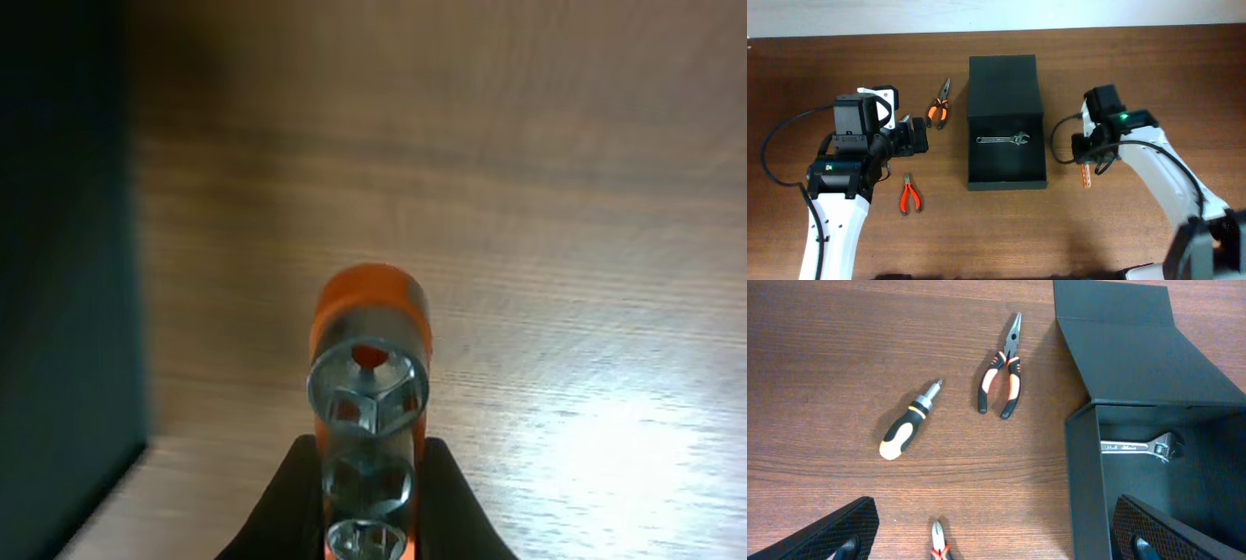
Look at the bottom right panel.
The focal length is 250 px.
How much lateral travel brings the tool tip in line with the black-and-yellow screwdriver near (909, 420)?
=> left 10.2 cm
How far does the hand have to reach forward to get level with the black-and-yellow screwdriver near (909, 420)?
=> 19.7 cm
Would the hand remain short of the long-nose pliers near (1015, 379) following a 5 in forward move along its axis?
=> yes
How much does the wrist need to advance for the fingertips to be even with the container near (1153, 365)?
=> 25.7 cm
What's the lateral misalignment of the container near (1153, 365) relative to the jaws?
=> right 20.5 cm
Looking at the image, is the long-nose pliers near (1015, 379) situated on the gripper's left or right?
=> right
